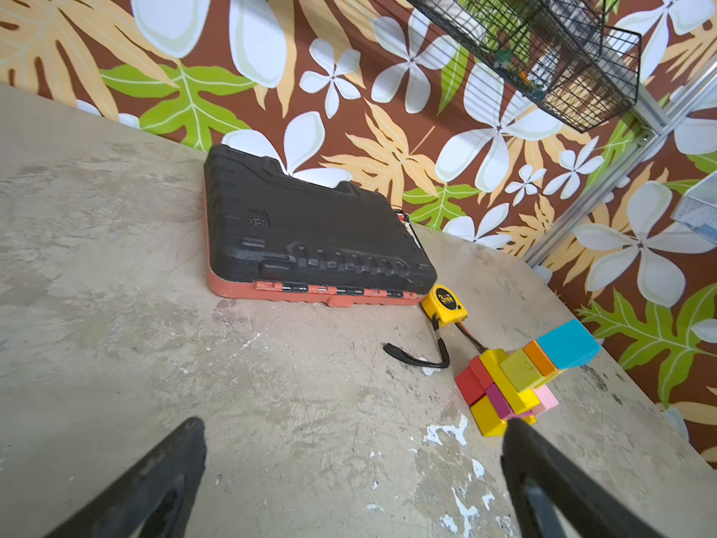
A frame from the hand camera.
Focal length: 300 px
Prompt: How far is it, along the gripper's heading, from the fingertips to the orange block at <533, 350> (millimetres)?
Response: 152 millimetres.

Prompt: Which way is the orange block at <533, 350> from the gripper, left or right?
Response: Right.

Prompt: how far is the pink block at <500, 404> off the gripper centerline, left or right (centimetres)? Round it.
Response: Right by 15 centimetres.

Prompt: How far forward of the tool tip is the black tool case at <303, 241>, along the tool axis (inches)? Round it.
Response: 8 inches.

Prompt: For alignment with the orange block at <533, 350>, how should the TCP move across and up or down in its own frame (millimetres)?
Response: Right by 168 millimetres and down by 102 millimetres.

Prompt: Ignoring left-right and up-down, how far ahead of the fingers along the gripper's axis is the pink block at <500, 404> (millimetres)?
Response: 144 millimetres.

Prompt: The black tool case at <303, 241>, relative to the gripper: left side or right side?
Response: Left.

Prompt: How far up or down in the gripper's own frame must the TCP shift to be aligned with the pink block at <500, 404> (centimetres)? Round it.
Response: Down by 16 centimetres.

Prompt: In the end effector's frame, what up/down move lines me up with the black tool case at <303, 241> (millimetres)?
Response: Down by 25 millimetres.

